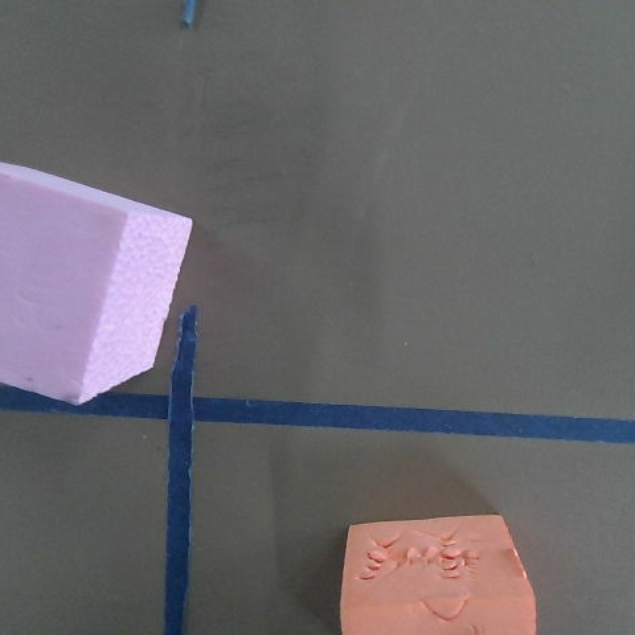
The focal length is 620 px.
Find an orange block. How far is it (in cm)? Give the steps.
Pixel: (437, 578)
Endpoints: (343, 574), (527, 574)
Apparent span = 527 − 343 = 184 px
Physical span ≈ 6.2 cm
Depth = focal length × physical span / apparent span = 620 × 6.2 / 184 = 20.9 cm
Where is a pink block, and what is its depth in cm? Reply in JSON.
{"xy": [70, 299], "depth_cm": 17.7}
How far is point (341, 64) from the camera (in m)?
0.229
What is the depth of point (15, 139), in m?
0.229
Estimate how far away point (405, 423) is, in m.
0.245
